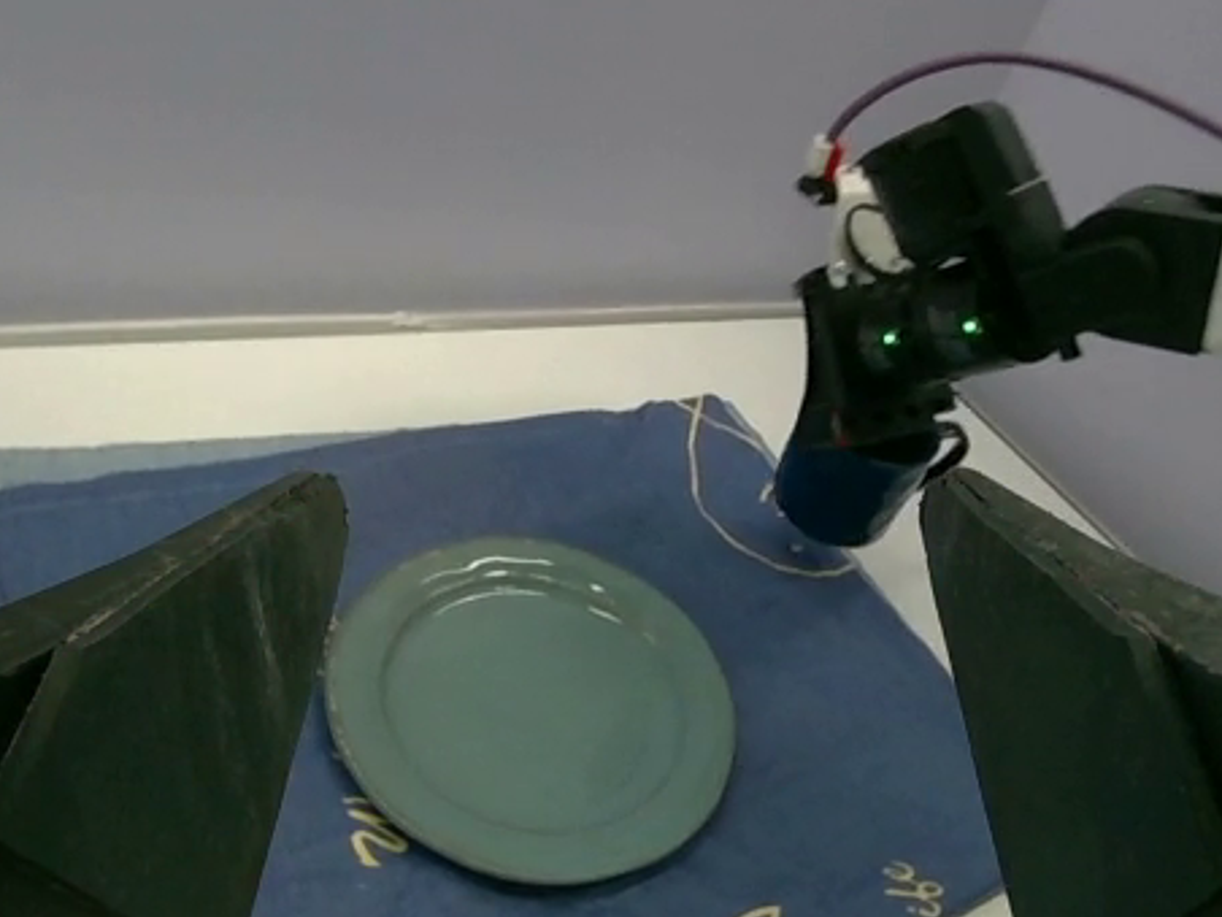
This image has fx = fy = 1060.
Edge to edge, how wide is the plate in metres?
0.217 m
How far would I have to move to get from the cloth at (844, 842) to the plate at (533, 712) in a straight line in metres?
0.178 m
